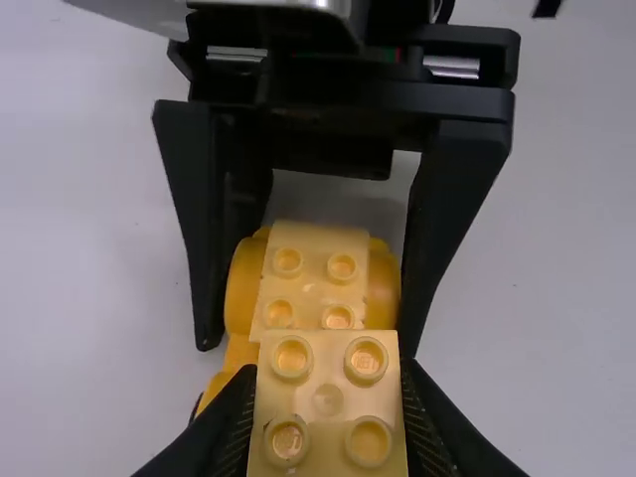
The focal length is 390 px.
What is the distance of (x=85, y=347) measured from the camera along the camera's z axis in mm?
143

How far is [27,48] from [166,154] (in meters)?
0.185

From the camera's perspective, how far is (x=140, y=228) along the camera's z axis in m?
0.169

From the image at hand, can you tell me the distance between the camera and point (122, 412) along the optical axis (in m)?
0.134

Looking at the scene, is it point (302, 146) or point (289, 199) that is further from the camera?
point (289, 199)

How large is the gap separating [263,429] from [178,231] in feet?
0.368

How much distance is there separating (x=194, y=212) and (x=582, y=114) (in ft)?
0.730

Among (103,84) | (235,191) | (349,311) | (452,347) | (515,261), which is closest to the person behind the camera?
(349,311)

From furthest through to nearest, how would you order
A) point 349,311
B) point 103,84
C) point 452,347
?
1. point 103,84
2. point 452,347
3. point 349,311

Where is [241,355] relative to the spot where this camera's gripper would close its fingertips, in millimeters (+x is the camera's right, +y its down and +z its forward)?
(-25, -2, 17)

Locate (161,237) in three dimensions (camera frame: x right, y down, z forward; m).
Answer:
(-0.072, -0.002, 0.168)

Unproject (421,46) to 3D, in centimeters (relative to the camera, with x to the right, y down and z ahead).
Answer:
(2.7, -5.5, 10.9)

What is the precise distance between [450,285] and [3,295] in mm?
180

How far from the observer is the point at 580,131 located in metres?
0.214

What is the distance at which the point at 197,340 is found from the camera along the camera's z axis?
13.7 cm

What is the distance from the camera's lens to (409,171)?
0.633ft

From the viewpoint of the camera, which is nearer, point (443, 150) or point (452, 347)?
point (443, 150)

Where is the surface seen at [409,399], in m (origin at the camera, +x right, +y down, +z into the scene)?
(0.016, 0.031, 0.076)

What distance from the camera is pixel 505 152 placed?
10.2cm

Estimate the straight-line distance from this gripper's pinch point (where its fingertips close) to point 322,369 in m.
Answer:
0.010

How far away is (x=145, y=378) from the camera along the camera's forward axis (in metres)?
0.140

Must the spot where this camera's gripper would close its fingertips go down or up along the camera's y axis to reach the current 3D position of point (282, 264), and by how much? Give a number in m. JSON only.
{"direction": "up", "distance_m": 0.028}

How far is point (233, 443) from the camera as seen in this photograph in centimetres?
6.6

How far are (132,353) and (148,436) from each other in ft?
0.099

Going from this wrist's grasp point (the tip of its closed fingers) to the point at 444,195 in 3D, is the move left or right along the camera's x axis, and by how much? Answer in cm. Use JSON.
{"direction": "right", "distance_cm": 3.2}

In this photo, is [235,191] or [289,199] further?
[289,199]

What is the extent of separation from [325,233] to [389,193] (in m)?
0.072
